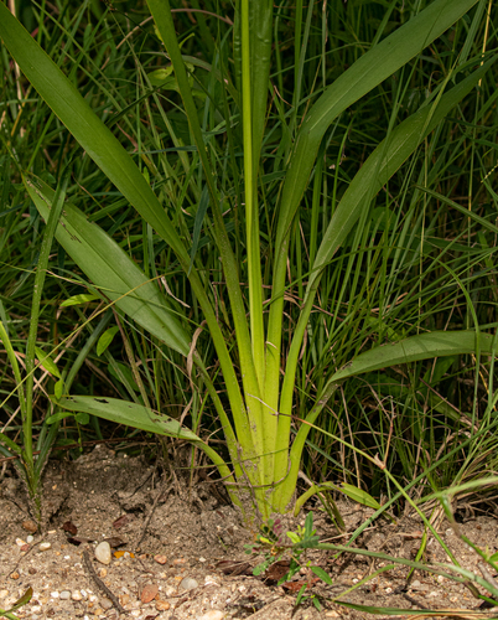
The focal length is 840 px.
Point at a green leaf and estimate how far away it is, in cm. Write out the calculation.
Location: (112, 269)
Opposite edges: (25, 177), (188, 350)
Span in the image = √((188 − 25)² + (350 − 177)²) = 238 px
True span ≈ 16.8 cm
Distance from the camera = focal length × true span / span in the image = 840 × 16.8 / 238 = 59.3 cm
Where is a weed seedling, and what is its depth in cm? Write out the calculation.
Location: (284, 551)
Opposite edges: (264, 525), (320, 608)
Span in the image = √((320 − 264)² + (608 − 525)²) = 100 px
True span ≈ 6.7 cm
Distance from the camera = focal length × true span / span in the image = 840 × 6.7 / 100 = 56.3 cm
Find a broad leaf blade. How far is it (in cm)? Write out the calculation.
Location: (387, 165)
Opposite edges: (307, 287), (493, 58)
Span in the image = √((493 − 307)² + (287 − 58)²) = 295 px
True span ≈ 20.5 cm
Distance from the camera = focal length × true span / span in the image = 840 × 20.5 / 295 = 58.4 cm
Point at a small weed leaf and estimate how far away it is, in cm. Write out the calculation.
Location: (359, 496)
Opposite edges: (340, 485), (379, 507)
Span in the image = √((379 − 340)² + (507 − 485)²) = 45 px
True span ≈ 3.1 cm
Distance from the camera = focal length × true span / span in the image = 840 × 3.1 / 45 = 57.9 cm
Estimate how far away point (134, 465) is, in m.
0.666
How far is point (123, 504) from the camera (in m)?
0.635
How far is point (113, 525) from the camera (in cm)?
61.9
